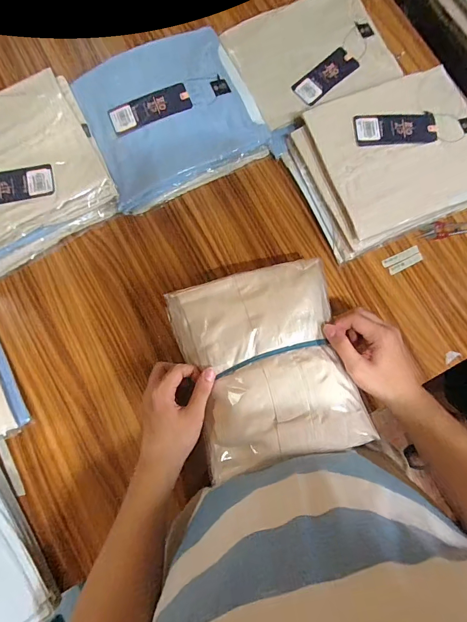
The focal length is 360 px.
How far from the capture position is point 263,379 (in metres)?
0.442

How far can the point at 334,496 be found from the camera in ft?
1.041

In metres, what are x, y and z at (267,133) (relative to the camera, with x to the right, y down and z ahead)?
(0.052, -0.268, 0.547)

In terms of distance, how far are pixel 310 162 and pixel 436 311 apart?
300 millimetres

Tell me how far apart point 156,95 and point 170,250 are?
0.223 metres

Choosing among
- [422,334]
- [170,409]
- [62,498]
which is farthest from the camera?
[422,334]

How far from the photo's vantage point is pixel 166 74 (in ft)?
1.734

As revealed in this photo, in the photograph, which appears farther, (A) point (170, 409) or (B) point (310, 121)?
(B) point (310, 121)

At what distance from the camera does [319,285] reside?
495 millimetres

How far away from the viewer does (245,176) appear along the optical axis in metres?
0.600

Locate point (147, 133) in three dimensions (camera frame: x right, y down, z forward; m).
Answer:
(-0.124, -0.258, 0.524)

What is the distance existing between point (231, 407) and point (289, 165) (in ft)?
1.293

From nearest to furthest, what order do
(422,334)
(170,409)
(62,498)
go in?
(170,409) → (62,498) → (422,334)

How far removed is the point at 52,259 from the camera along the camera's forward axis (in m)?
0.569

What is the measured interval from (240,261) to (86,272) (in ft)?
0.790

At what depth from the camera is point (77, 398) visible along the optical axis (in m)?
0.528

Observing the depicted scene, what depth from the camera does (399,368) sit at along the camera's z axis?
0.440m

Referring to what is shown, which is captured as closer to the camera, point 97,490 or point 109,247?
point 97,490

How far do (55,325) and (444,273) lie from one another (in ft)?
1.998

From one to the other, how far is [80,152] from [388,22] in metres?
0.598

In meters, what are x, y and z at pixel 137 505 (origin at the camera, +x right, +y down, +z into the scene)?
(-0.106, 0.216, 0.402)

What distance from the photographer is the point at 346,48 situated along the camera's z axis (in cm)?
59.5

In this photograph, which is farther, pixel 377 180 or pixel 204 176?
pixel 204 176
